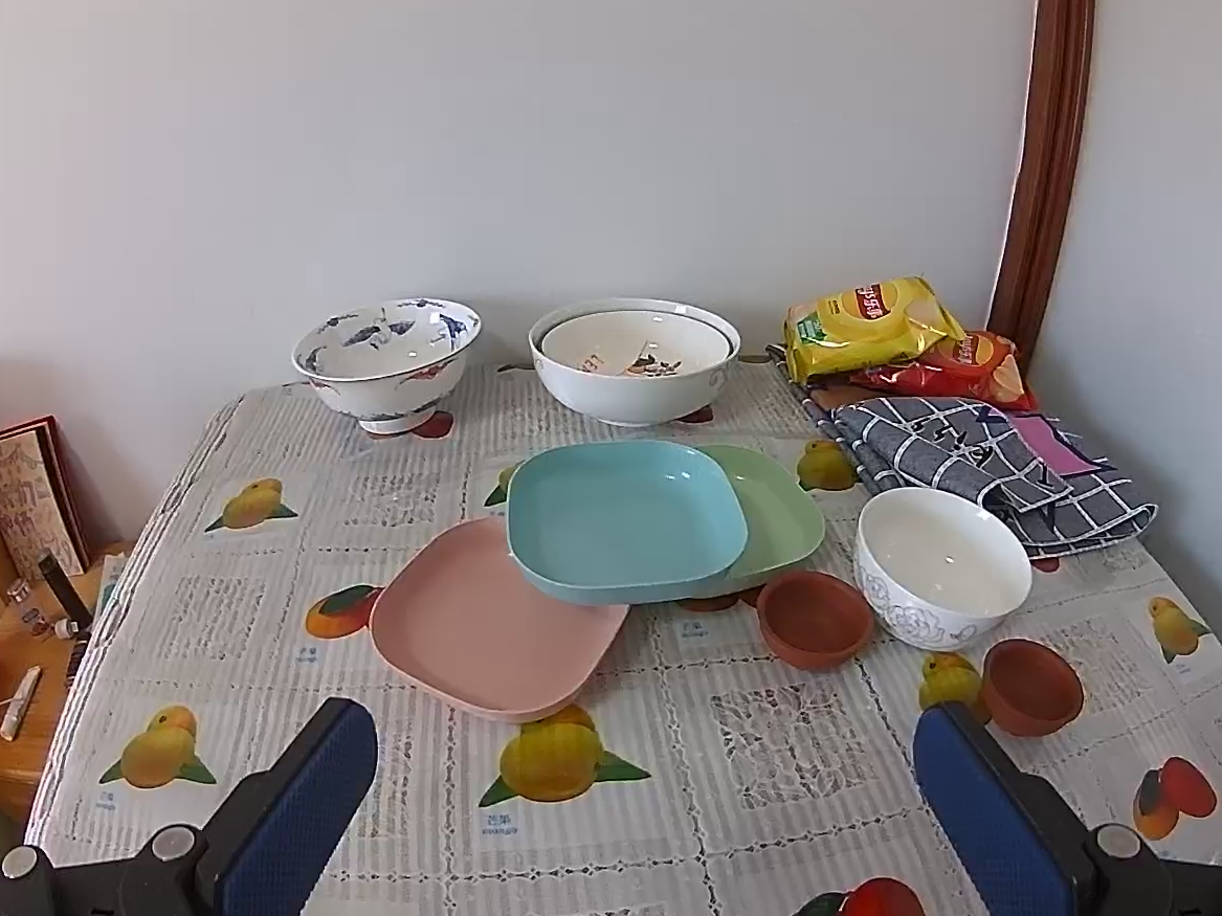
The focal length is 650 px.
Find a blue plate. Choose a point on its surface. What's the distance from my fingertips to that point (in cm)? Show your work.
Where the fingertips would meet: pixel (646, 690), depth ~ 13.1 cm
Blue plate: pixel (607, 518), depth ~ 41.9 cm
Ahead = object depth - fingertip depth = 41.9 - 13.1 = 28.8 cm
Right of the fingertips ~ -2.5 cm
Down from the fingertips ~ -3.7 cm
Straight-line distance = sqrt(ahead**2 + right**2 + down**2) = sqrt(28.8**2 + (-2.5)**2 + (-3.7)**2) = 29.1 cm
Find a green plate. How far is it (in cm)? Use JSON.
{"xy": [782, 518], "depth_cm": 46.8}
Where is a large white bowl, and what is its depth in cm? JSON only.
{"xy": [939, 566], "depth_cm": 41.3}
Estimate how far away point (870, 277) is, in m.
0.716
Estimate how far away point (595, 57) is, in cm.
51.5
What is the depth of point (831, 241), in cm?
68.1
